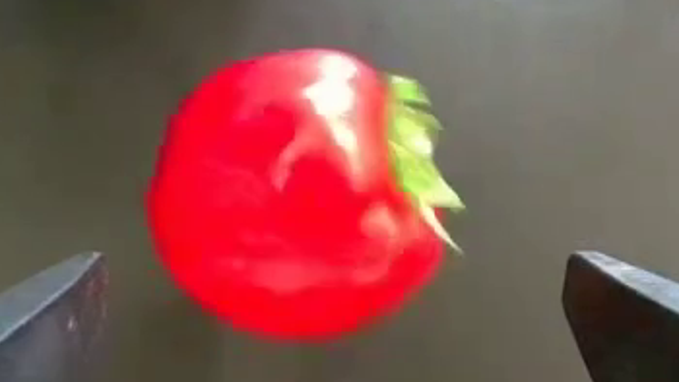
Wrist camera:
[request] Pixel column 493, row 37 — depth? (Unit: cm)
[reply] That's 21.0 centimeters.
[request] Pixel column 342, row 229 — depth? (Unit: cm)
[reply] That's 12.1 centimeters.
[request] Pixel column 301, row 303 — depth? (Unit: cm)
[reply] That's 12.7 centimeters.
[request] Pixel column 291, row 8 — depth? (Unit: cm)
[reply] That's 20.3 centimeters.
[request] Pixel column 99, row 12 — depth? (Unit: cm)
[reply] That's 19.5 centimeters.
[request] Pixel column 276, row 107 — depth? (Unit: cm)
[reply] That's 12.1 centimeters.
